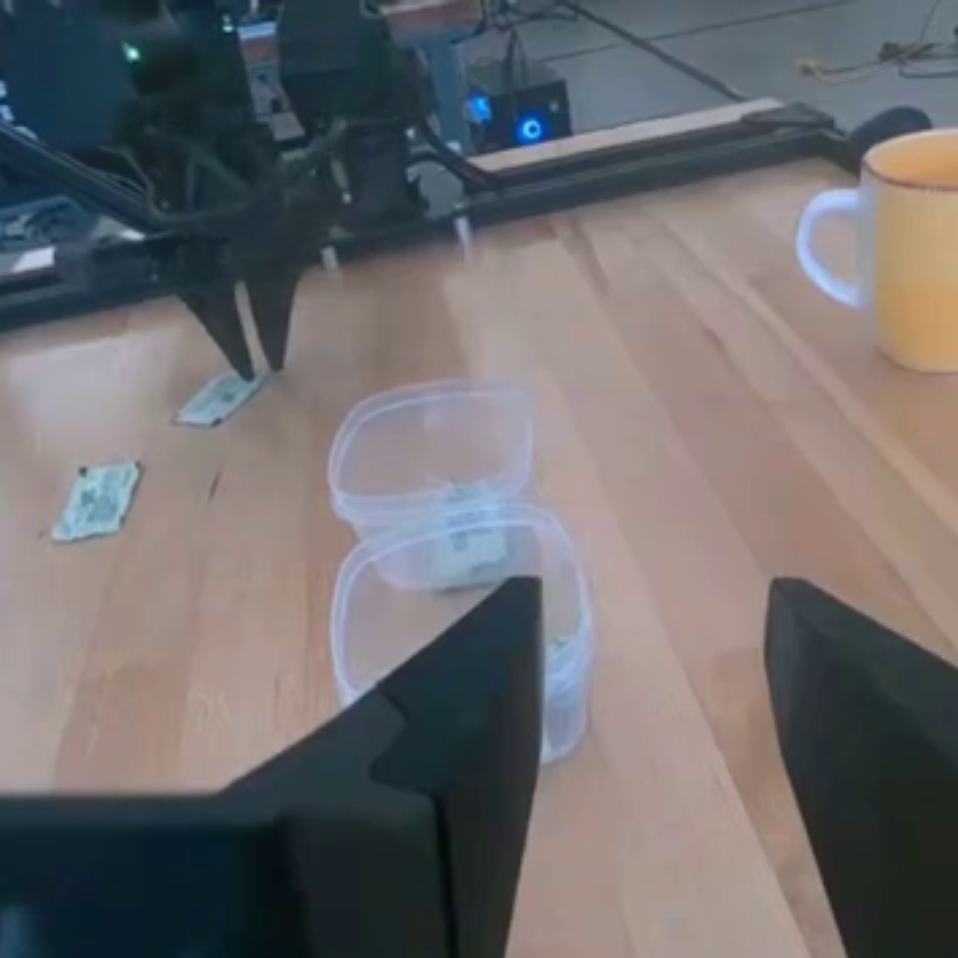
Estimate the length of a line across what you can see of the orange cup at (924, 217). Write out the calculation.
True size: about 11.9 cm
Edges: (889, 358), (946, 130)
Size in the image = sqrt((946 - 889)^2 + (358 - 130)^2) = 235 px
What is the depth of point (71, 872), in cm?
3.3
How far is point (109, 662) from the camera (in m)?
0.37
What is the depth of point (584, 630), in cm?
27.7
